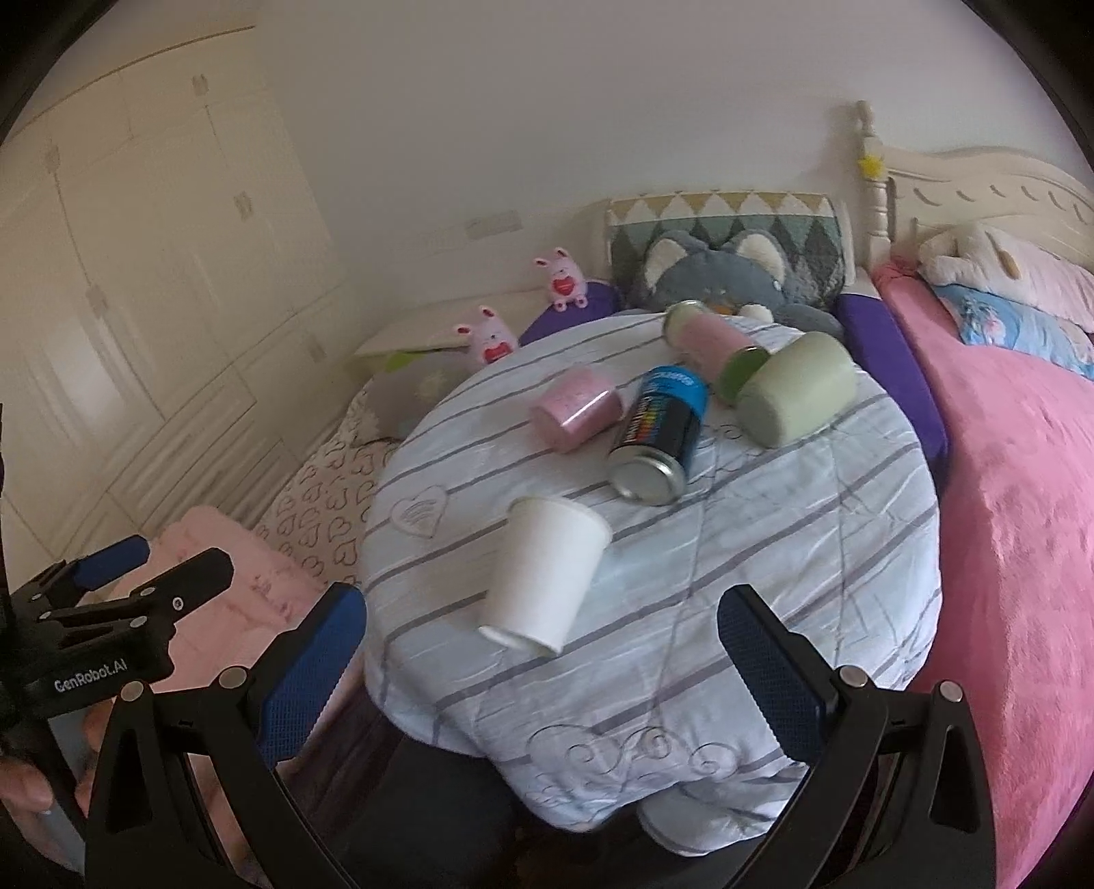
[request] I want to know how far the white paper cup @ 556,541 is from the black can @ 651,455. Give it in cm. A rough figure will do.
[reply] 9
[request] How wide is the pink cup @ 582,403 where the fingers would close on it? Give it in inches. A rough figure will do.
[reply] 3
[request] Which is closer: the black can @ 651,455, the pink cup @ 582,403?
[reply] black can
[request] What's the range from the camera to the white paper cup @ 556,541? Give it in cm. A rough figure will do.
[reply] 25
